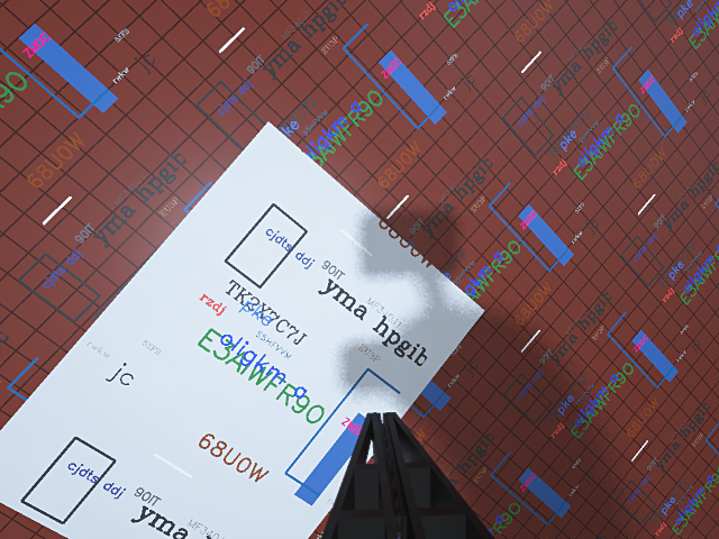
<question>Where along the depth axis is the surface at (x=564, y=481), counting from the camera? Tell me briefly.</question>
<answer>25 cm, roughly.</answer>
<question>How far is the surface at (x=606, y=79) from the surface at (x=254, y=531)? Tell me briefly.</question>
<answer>Close to 44 cm.</answer>
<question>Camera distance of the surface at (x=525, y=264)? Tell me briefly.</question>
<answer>About 23 cm.</answer>
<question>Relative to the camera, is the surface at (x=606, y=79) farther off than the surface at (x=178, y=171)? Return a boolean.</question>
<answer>true</answer>
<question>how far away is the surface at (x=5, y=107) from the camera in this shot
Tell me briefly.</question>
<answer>Approximately 17 cm.</answer>
